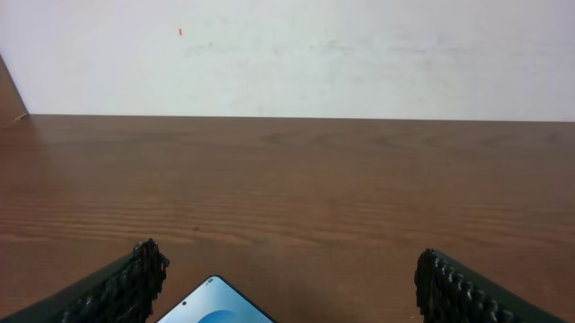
To center the phone at 214,304 on the tool axis, the gripper moves 6 centimetres to the left and 15 centimetres down.
In the gripper's forward direction, the gap from the tips to the phone at 214,304 measures 10 centimetres.
